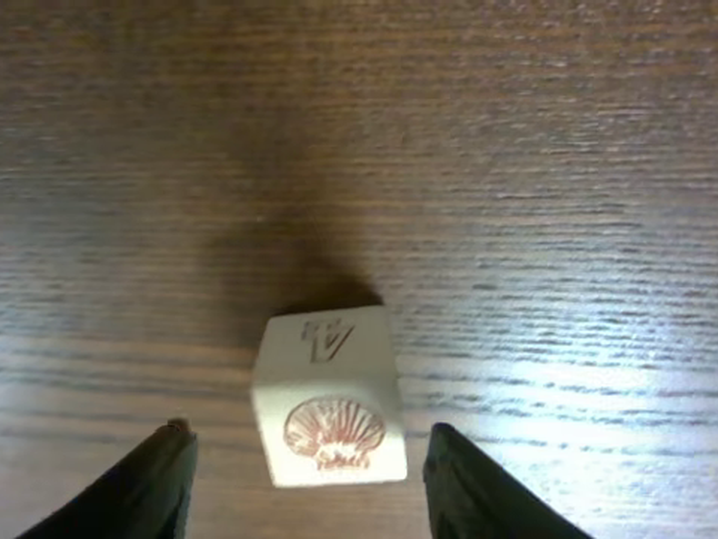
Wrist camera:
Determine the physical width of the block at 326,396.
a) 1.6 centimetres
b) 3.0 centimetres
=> b)
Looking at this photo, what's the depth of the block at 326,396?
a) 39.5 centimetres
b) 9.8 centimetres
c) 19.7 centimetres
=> b)
